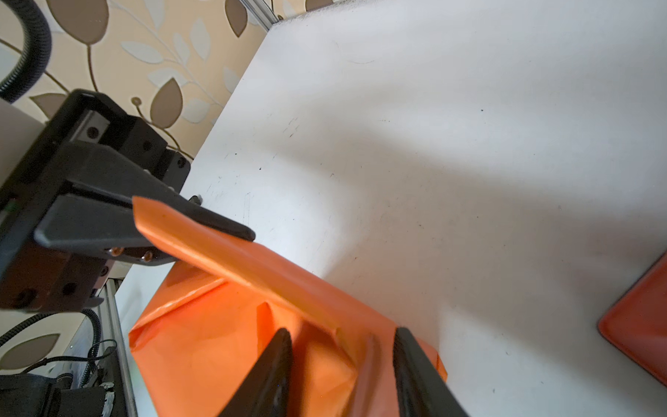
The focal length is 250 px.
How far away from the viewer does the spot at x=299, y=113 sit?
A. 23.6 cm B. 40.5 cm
B. 40.5 cm

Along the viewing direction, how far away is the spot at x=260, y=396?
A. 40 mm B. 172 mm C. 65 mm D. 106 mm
C. 65 mm

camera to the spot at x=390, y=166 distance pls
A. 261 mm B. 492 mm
A. 261 mm

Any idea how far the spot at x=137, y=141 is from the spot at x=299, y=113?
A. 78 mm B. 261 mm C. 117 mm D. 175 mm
B. 261 mm

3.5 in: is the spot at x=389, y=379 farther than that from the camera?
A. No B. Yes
A. No

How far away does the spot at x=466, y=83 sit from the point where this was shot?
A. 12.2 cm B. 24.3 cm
B. 24.3 cm

